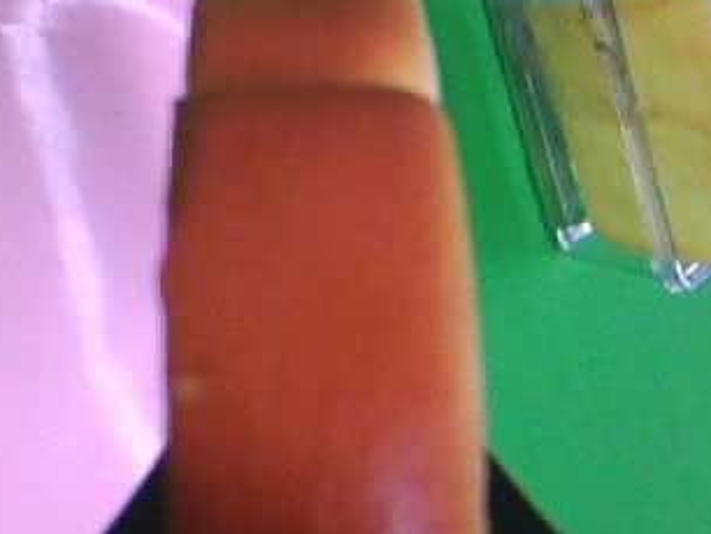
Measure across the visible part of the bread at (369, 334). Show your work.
Actual span: about 1.8 cm
Opposite edges: (169, 339), (478, 332)
Apparent span = sqrt((478 - 169)^2 + (339 - 332)^2) = 309 px
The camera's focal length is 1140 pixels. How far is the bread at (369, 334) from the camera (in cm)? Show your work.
Depth = focal length * actual span / apparent span = 1140 * 1.8 / 309 = 6.6 cm
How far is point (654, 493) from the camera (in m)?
0.414
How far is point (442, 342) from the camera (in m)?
0.065
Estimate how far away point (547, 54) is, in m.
0.345
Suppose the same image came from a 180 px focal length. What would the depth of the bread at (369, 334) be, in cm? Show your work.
Depth = focal length * actual span / apparent span = 180 * 1.8 / 309 = 1.0 cm
